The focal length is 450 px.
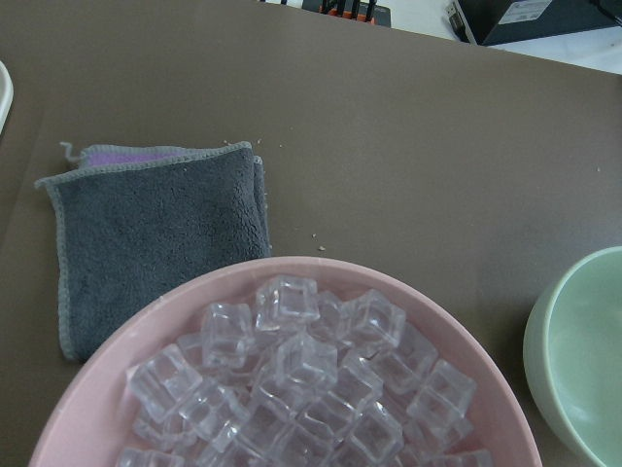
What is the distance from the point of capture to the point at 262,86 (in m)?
0.332

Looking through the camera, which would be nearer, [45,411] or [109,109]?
[45,411]

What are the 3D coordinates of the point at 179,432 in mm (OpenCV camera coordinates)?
(-64, 96, 215)

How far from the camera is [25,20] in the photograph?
32.1cm

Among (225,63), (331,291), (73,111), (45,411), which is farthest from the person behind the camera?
(225,63)

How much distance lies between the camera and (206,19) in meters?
0.342

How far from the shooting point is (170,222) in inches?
11.11

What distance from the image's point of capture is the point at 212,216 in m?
0.286

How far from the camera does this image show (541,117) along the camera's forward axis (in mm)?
357

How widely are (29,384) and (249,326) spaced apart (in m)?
0.141

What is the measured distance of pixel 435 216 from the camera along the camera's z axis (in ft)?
1.048

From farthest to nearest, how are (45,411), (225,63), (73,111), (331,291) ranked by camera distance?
(225,63) > (73,111) > (45,411) > (331,291)

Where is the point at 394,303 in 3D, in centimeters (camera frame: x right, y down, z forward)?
(3.8, 3.3, 20.6)

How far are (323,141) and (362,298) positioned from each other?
0.151m

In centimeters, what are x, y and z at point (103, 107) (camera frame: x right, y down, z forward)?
(-14.4, -8.6, 30.9)

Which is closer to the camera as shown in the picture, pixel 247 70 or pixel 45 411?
pixel 45 411

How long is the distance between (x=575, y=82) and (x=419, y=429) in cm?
32.0

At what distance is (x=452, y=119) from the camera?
346 mm

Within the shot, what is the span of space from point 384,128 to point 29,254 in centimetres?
25.2

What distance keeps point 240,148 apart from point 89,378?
17.4cm

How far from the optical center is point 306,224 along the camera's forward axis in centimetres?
30.6

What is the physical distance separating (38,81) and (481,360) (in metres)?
0.327

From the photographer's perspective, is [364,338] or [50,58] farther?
[50,58]
